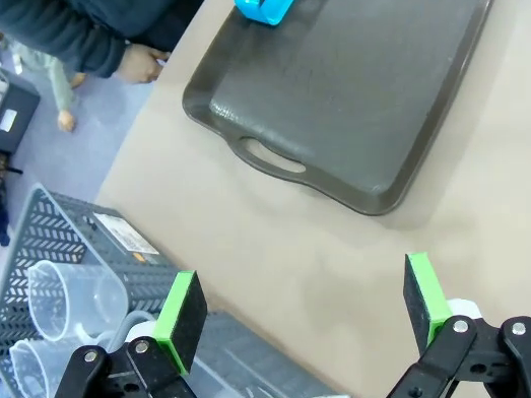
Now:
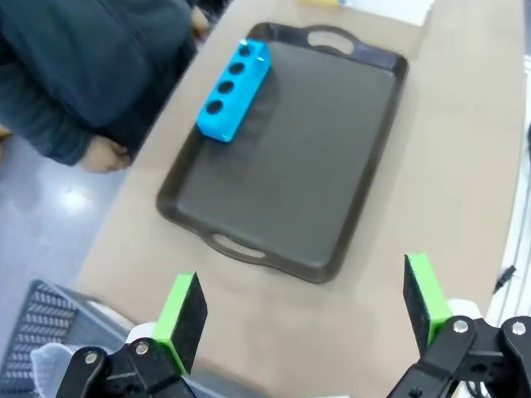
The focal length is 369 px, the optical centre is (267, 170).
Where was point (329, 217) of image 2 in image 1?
[398, 126]
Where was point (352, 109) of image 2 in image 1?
out of view
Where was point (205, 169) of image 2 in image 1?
[246, 59]
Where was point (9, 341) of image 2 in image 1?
[12, 256]
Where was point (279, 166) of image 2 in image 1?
[337, 54]
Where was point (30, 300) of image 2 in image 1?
[33, 211]
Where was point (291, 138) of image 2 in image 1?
[356, 21]
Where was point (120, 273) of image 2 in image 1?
[142, 184]
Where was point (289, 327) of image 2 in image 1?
[327, 271]
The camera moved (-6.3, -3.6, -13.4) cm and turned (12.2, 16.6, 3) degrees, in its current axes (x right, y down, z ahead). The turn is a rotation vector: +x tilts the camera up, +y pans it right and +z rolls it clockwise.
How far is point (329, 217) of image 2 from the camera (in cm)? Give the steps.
Match in image 1: (398, 126)
Lens distortion: too large to triangulate
Estimated depth ≈ 51.1 cm
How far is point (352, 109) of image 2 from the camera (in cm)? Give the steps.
Match in image 1: out of view, so can't triangulate
Estimated depth ≈ 57.0 cm
